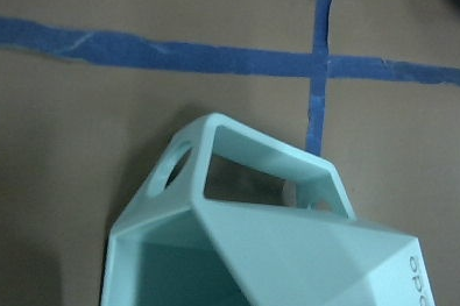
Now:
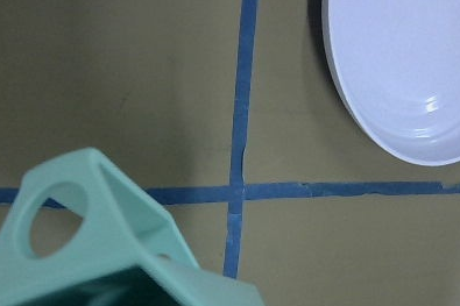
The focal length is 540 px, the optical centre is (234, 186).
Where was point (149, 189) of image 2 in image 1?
[221, 46]
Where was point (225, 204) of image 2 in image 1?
[307, 80]
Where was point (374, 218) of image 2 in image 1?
[448, 114]
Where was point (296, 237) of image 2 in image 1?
[377, 135]
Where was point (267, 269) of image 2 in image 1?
[347, 176]
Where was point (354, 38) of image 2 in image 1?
out of view
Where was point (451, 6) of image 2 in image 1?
out of view
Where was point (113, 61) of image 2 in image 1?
out of view
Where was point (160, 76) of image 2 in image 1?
out of view
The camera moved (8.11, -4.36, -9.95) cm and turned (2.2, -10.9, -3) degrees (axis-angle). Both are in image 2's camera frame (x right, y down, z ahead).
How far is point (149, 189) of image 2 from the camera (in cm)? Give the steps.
Same point in image 1: (221, 46)
Lens distortion: small
With the camera's turn undone = (221, 46) rotated by (-2.2, 10.9, 3) degrees = (331, 68)
Disparity in x = 331 − 149 = 182 px
Pixels from centre = 331 − 234 = 97 px
Depth = (focal length × move right − pixels from centre × move ahead) / disparity = (540 × 8.11 − 97 × (-9.95)) / 182 = (4379.4 − (-965.15)) / 182 = 5344.55 / 182 = 29.4 cm
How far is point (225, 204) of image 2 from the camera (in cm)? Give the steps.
Same point in image 1: (307, 80)
Lens distortion: small
With the camera's turn undone = (307, 80) rotated by (-2.2, 10.9, 3) degrees = (420, 104)
Disparity in x = 420 − 225 = 195 px
Pixels from centre = 420 − 234 = 186 px
Depth = (focal length × move right − pixels from centre × move ahead) / disparity = (540 × 8.11 − 186 × (-9.95)) / 195 = (4379.4 − (-1850.7)) / 195 = 6230.1 / 195 = 31.9 cm
